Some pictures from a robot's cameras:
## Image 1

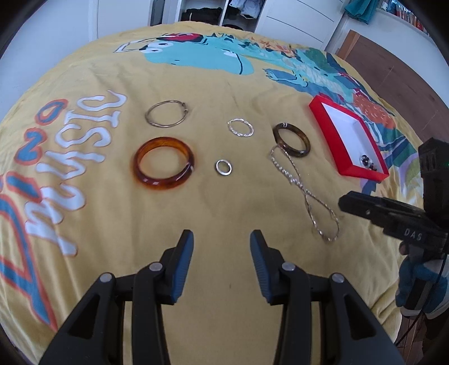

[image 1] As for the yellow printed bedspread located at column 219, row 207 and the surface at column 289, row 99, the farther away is the surface at column 289, row 99.
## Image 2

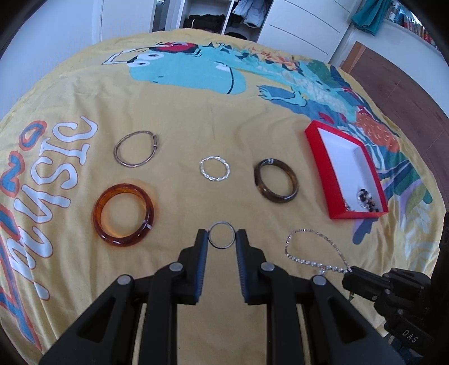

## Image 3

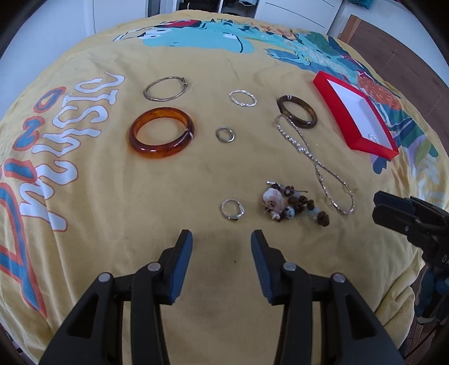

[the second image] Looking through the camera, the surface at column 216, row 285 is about 0.159 m away.
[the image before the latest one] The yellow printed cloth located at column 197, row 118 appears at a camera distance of 0.274 m.
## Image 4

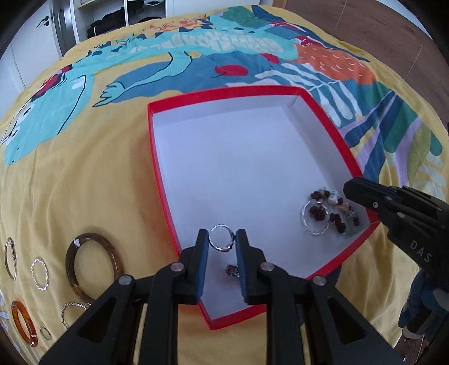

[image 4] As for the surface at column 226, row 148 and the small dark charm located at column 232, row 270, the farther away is the surface at column 226, row 148.
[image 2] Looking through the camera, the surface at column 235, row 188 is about 0.227 m away.
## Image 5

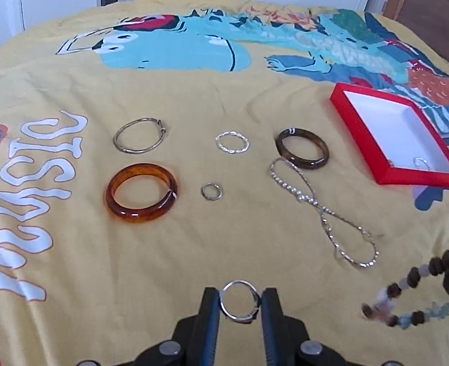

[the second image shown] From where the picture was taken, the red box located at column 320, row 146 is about 0.285 m away.
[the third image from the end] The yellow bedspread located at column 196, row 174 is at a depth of 0.162 m.
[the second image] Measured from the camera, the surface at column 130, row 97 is 0.272 m away.
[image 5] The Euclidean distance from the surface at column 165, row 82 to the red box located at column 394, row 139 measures 0.408 m.
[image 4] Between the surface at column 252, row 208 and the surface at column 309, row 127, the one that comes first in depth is the surface at column 252, row 208.
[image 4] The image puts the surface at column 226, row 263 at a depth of 0.135 m.
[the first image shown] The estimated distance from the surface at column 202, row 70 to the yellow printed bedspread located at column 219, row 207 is 0.332 m.
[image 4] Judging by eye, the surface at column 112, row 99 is 0.207 m from the camera.
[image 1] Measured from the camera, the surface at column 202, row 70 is 0.330 m away.
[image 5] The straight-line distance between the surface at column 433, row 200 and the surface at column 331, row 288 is 0.255 m.
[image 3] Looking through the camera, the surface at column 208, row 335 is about 0.097 m away.
